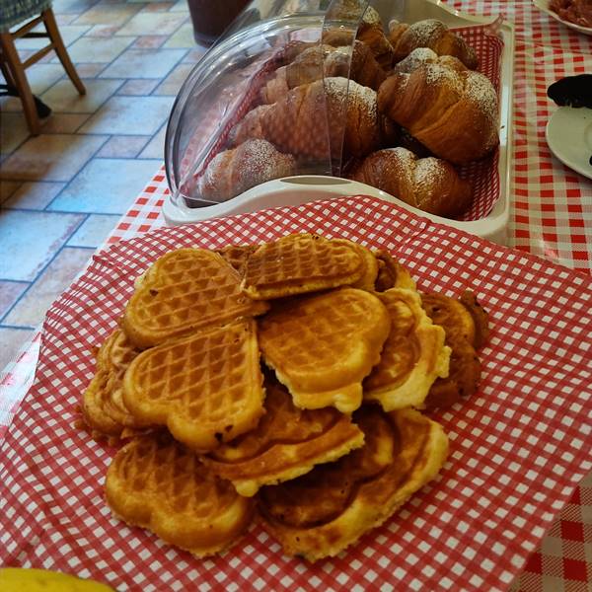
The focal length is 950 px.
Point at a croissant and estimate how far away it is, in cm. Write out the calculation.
Position in the image: (314, 118)
Opposite edges: (231, 130), (387, 118)
Apparent span = sqrt((387 - 231)**2 + (130 - 118)**2) = 156 px
True span ~ 14.0 cm
Distance = focal length * true span / apparent span = 950 * 14.0 / 156 = 85.3 cm
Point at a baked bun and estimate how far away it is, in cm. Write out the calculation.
Position in the image: (415, 181)
Opposite edges: (362, 162), (470, 199)
Apparent span = sqrt((470 - 362)**2 + (199 - 162)**2) = 114 px
True span ~ 10.0 cm
Distance = focal length * true span / apparent span = 950 * 10.0 / 114 = 83.3 cm
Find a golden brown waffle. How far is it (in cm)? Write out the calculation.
Position in the image: (356, 485)
Opposite edges: (277, 539), (441, 426)
Apparent span = sqrt((441 - 277)**2 + (539 - 426)**2) = 199 px
True span ~ 12.2 cm
Distance = focal length * true span / apparent span = 950 * 12.2 / 199 = 58.2 cm
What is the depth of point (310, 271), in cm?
64.5
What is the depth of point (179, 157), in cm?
88.6
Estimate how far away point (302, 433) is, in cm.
57.7
